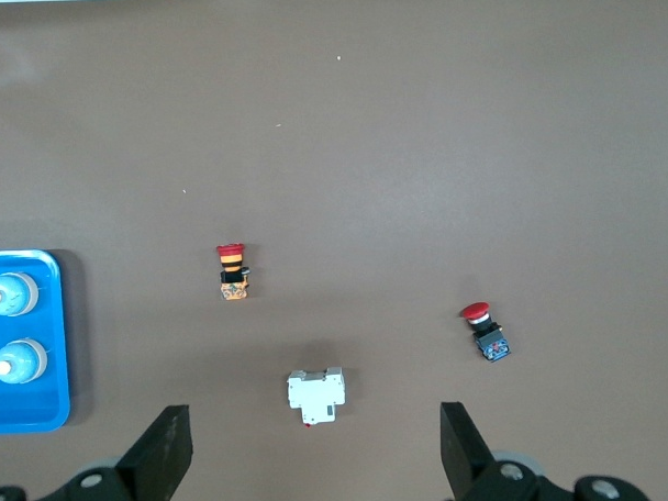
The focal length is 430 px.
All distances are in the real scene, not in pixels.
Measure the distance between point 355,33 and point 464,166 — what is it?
0.244 m

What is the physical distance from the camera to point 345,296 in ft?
2.029

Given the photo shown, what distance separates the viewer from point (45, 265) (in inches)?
24.90

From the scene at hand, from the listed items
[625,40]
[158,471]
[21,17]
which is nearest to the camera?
[158,471]

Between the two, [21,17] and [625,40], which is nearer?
[625,40]

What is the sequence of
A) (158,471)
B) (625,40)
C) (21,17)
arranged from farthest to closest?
(21,17), (625,40), (158,471)

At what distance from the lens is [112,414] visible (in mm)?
640

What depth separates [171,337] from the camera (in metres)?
0.632

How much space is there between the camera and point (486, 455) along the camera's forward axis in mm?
114

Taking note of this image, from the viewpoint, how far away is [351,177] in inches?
24.11

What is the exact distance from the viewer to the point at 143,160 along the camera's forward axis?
626 millimetres

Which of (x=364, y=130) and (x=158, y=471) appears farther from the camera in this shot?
(x=364, y=130)

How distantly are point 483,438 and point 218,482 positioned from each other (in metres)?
0.403

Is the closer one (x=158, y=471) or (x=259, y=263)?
(x=158, y=471)

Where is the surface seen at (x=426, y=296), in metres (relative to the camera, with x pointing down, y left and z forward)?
(0.066, -0.135, 0.613)

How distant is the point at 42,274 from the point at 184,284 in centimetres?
21.3

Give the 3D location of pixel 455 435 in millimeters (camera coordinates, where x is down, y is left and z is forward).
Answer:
(55, -36, 125)

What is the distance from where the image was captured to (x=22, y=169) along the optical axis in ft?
2.078

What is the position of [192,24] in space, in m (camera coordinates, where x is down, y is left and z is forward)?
(-0.325, 0.203, 0.616)

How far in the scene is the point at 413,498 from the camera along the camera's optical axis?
0.622m

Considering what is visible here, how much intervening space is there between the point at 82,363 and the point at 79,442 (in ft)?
0.400

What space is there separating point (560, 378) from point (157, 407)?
0.598m

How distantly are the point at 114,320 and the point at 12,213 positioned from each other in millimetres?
218
